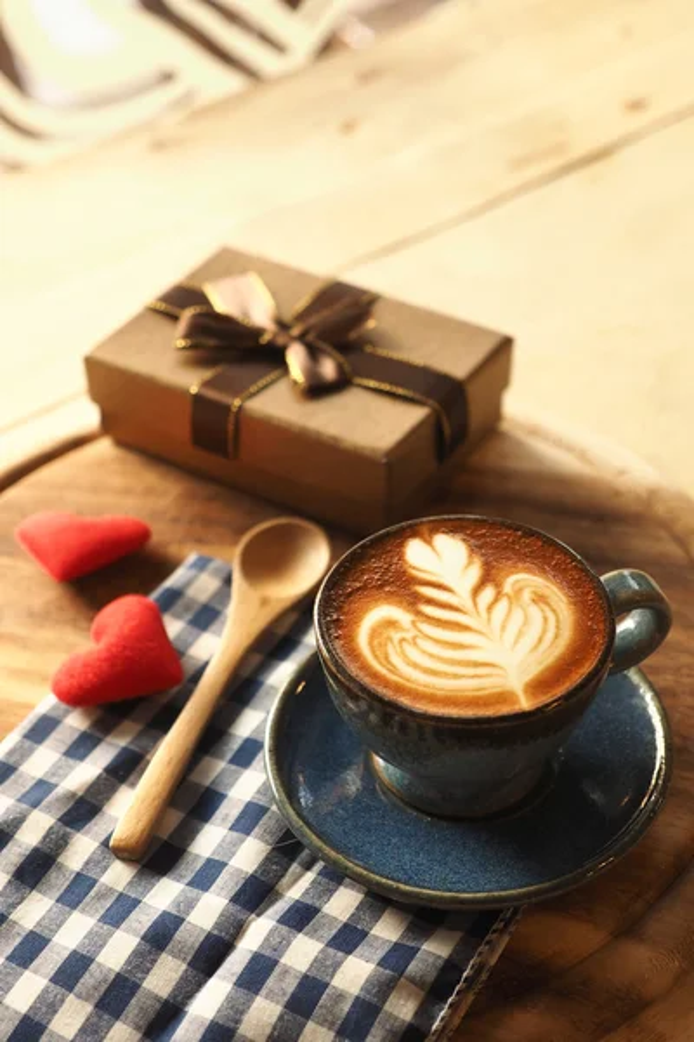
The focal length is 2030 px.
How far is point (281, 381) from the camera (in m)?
0.850
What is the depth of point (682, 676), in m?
0.751
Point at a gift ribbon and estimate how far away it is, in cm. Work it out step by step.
Location: (295, 356)
Edges: (150, 304), (465, 395)
Size in pixels = √((465 − 150)² + (395 − 304)²) = 328 px
Actual size ≈ 14.0 cm
Distance from the camera = focal length × actual size ÷ size in pixels = 2030 × 14.0 ÷ 328 = 86.6 cm
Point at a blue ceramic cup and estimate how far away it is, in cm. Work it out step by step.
Location: (498, 738)
Edges: (366, 745), (668, 620)
Size in pixels = √((668 − 366)² + (745 − 620)²) = 327 px
Actual size ≈ 10.8 cm
Distance from the camera = focal length × actual size ÷ size in pixels = 2030 × 10.8 ÷ 327 = 67.0 cm
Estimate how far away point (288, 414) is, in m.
0.827
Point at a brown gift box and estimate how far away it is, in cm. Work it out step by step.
Location: (290, 428)
Edges: (89, 386), (495, 421)
Size in pixels = √((495 − 89)² + (421 − 386)²) = 408 px
Actual size ≈ 17.0 cm
Distance from the camera = focal length × actual size ÷ size in pixels = 2030 × 17.0 ÷ 408 = 84.6 cm
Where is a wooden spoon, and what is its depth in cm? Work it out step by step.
Location: (250, 612)
Edges: (118, 855), (302, 521)
Size in pixels = √((302 − 118)² + (855 − 521)²) = 381 px
Actual size ≈ 14.7 cm
Distance from the camera = focal length × actual size ÷ size in pixels = 2030 × 14.7 ÷ 381 = 78.3 cm
